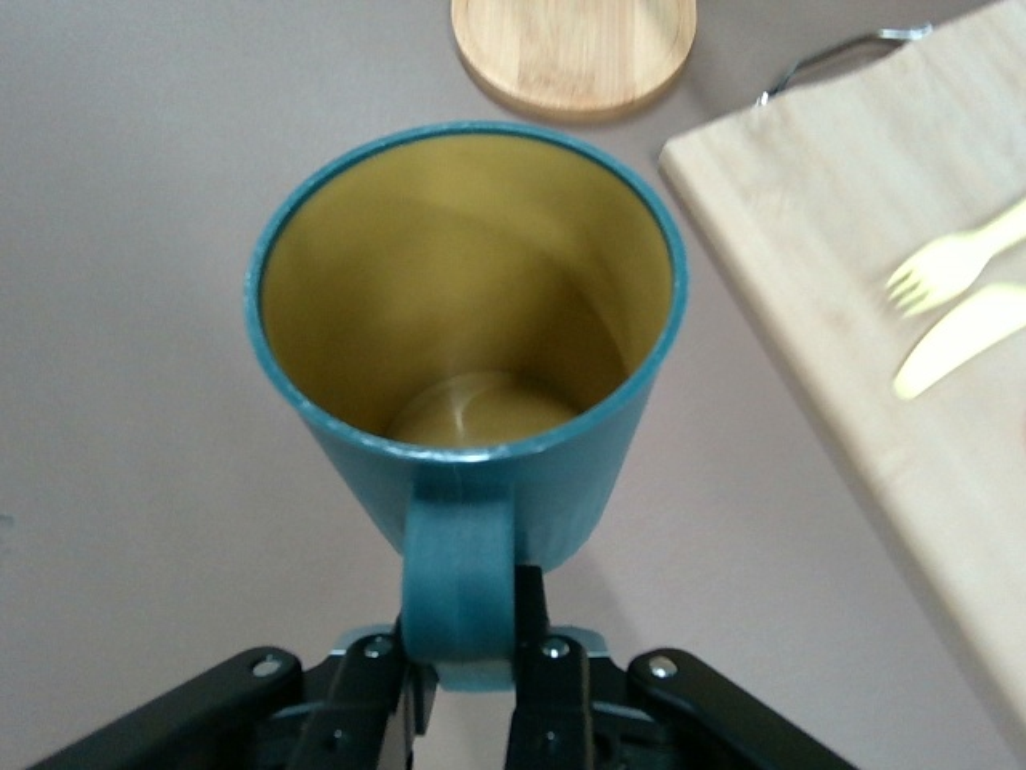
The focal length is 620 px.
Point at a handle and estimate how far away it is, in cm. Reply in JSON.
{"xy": [457, 541], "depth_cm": 10.5}
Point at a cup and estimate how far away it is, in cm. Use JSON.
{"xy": [465, 292], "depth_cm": 17.3}
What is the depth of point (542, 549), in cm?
14.8
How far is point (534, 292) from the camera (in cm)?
17.1
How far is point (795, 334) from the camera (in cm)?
28.7
